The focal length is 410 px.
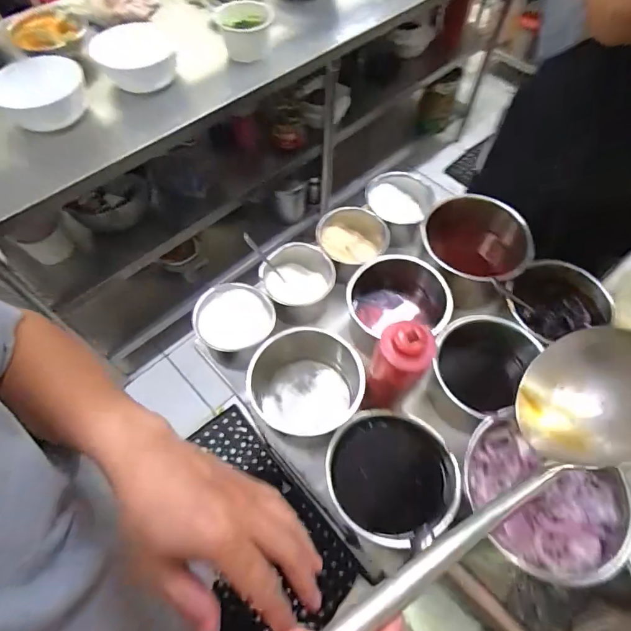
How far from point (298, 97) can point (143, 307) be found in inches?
30.53

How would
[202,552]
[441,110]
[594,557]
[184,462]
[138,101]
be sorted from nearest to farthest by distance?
[202,552]
[184,462]
[594,557]
[138,101]
[441,110]

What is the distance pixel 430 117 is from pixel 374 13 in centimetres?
59.2

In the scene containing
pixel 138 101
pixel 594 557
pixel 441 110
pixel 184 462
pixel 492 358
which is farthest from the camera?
pixel 441 110

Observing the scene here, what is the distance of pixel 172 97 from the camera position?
0.863 metres

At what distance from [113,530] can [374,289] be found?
1.503ft

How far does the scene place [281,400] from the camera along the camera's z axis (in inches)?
24.19

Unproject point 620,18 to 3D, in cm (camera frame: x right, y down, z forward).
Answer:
(34.7, -33.9, 46.3)

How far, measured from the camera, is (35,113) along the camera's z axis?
2.574ft

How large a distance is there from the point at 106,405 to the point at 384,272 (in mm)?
441

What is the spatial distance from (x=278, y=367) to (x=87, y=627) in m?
0.377

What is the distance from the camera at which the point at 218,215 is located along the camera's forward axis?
1111 mm

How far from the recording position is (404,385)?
546 millimetres

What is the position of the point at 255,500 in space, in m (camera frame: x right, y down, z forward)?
(-0.042, 0.129, 0.284)

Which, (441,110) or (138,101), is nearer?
(138,101)

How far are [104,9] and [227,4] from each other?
280 mm

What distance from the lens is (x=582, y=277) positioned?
58.9cm

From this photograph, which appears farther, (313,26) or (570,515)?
(313,26)

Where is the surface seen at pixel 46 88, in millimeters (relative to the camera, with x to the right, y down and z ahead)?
(-500, -423, 756)

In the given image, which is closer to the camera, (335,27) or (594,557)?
(594,557)

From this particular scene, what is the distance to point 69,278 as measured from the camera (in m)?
1.051

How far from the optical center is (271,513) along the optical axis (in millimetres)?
286

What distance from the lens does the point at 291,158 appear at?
1.206 meters
